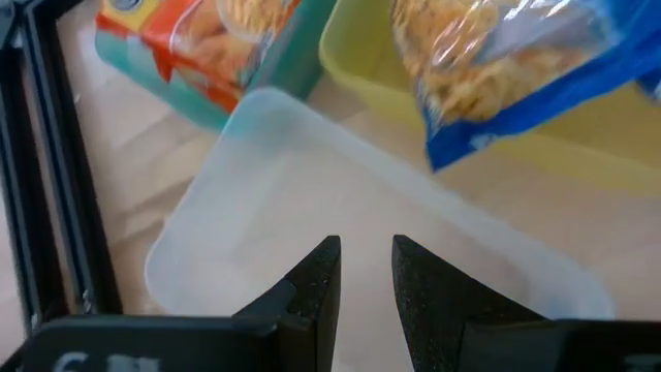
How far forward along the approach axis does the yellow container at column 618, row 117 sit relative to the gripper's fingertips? That'd be 9.1cm.
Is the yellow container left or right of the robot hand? Pretty sure it's right.
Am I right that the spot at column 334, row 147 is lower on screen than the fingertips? No.
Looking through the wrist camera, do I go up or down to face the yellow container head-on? Move up in the image.
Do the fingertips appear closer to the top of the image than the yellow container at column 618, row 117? No.
